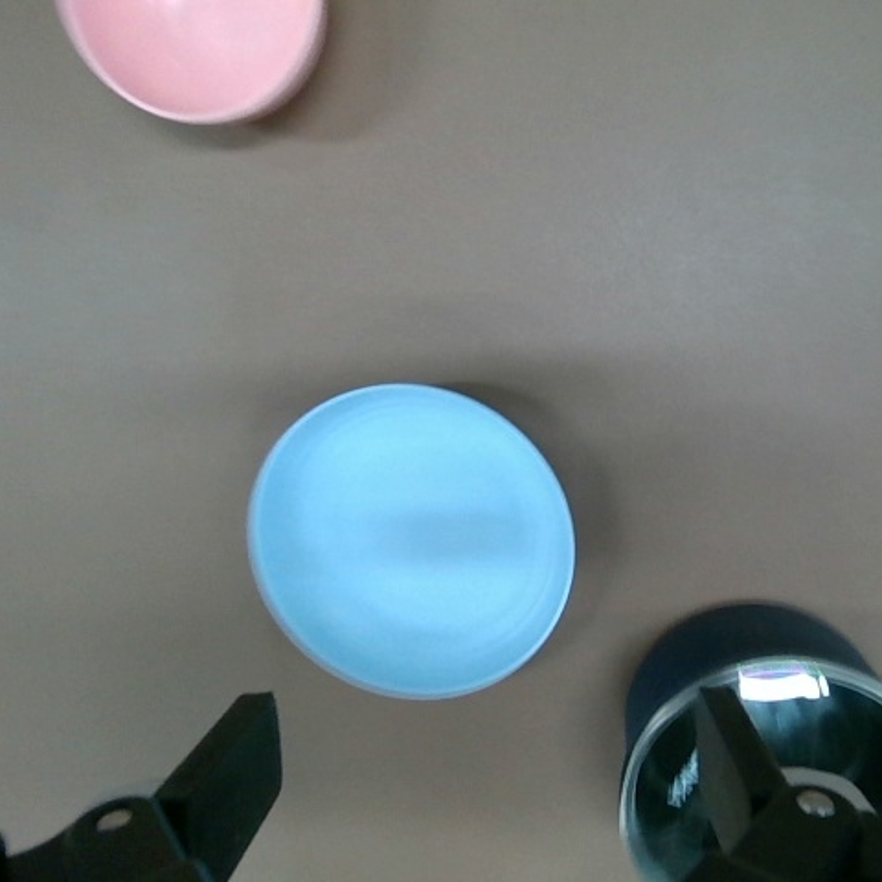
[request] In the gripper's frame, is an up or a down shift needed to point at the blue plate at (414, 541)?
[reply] Go down.
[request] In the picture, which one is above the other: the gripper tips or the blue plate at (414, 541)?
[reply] In the picture, the blue plate at (414, 541) is above the gripper tips.
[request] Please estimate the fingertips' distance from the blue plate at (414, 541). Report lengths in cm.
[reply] Around 29.1 cm to the blue plate at (414, 541).
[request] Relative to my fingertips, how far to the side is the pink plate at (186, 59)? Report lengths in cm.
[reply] Just about 18.4 cm to the left.
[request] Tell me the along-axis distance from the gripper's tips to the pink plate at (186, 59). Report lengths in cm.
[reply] The pink plate at (186, 59): 26.7 cm.
